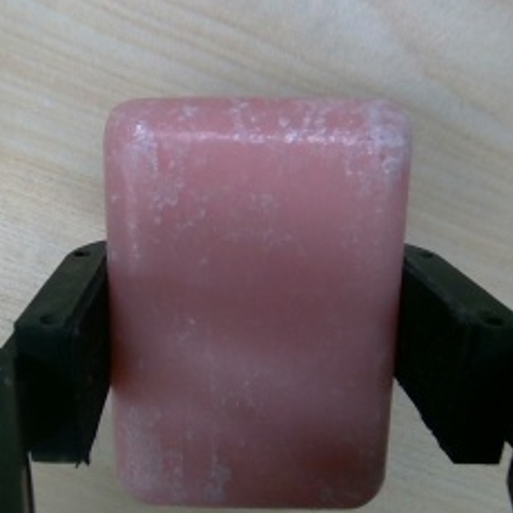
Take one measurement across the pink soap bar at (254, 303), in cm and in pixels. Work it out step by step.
True span ≈ 4.9 cm
Endpoints: (112, 303), (395, 303)
Span in the image = 395 - 112 = 283 px
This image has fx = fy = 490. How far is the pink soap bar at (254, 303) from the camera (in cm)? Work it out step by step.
Depth = focal length · true span / span in the image = 490 · 4.9 / 283 = 8.5 cm
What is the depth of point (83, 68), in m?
0.13
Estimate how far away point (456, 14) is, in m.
0.12
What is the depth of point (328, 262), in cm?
8.0
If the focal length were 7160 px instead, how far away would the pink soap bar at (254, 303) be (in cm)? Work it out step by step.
Depth = focal length · true span / span in the image = 7160 · 4.9 / 283 = 124.0 cm
